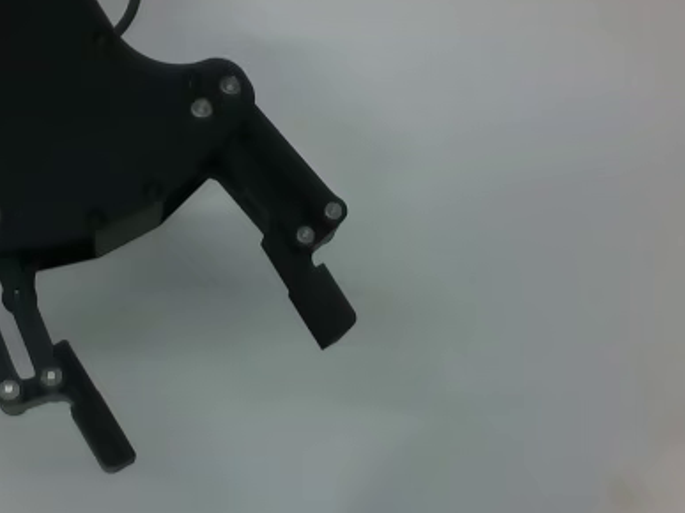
Prompt: The point at (411, 344) to the point at (160, 391), how far in millimeters? Roughly is fine. Format: JSON
Response: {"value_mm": 84}

Prompt: How far is the point at (595, 267) from where the picture was taken in millimeters? Roughly is fine. Format: JSON
Response: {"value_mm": 368}

Prompt: How far apart are the point at (595, 267) and the point at (183, 301) in real space, point to point in millimeters? Roughly is fine. Format: JSON
Response: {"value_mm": 140}

Prompt: camera to the point at (160, 391) distance pls
Give it in millimeters. Roughly is fine. Format: JSON
Response: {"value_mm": 344}

Prompt: camera to the point at (666, 322) distance pls
Give it in millimeters. Roughly is fine. Format: JSON
Response: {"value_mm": 361}

Prompt: How far is the point at (411, 344) from me, looking through this camera in millimeters? Roughly is fine. Format: JSON
Response: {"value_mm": 353}

Prompt: Find the depth of the point at (183, 301). Give it in millimeters. Roughly is fine. Format: JSON
Response: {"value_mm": 356}

Prompt: So how far is the point at (146, 11) from the point at (581, 108) in millimeters? Roughly is fine. Format: JSON
Response: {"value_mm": 163}

